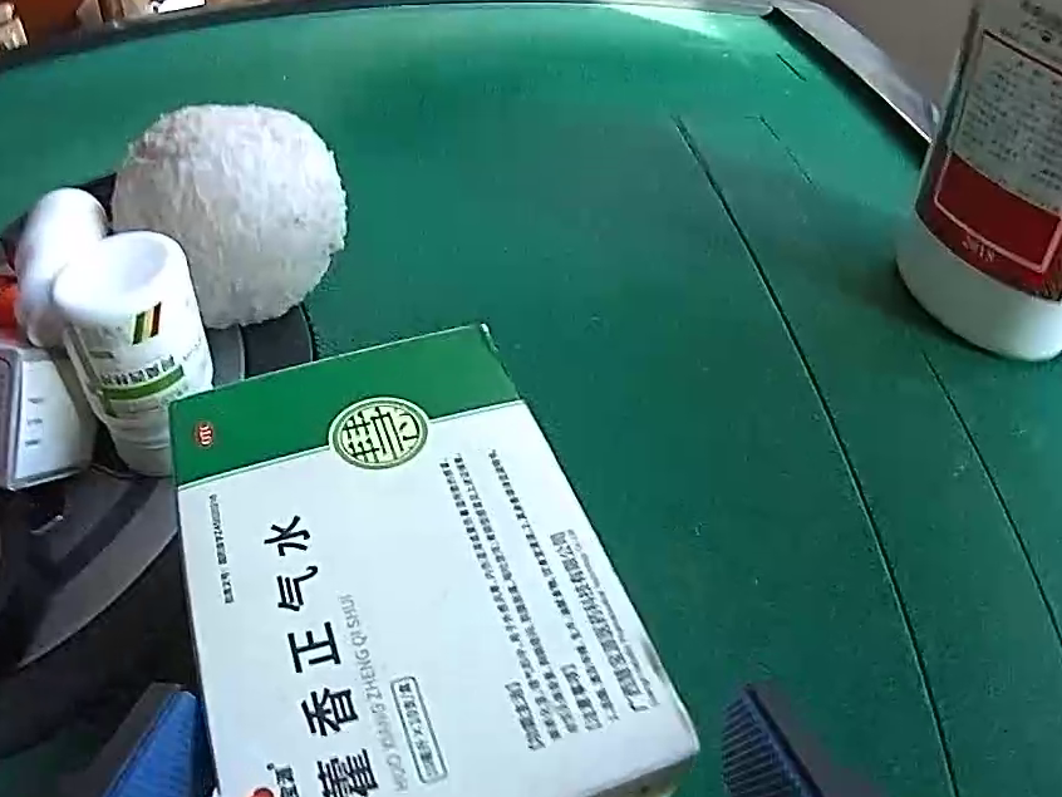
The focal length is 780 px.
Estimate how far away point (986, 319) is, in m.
0.207
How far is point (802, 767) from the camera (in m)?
0.085
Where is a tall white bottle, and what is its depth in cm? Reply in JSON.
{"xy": [1041, 146], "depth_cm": 15.9}
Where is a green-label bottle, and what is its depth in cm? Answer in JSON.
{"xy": [137, 347], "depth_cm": 16.2}
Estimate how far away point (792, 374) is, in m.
0.208
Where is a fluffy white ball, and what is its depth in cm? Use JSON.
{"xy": [237, 207], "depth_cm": 18.7}
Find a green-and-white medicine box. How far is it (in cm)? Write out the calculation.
Position in the image: (424, 599)
Edge pixels: (200, 680), (612, 564)
Size in the image = √((612 - 200)² + (680 - 564)²) = 428 px
True size ≈ 6.7 cm
Distance from the camera = focal length × true size / size in the image = 780 × 6.7 / 428 = 12.2 cm
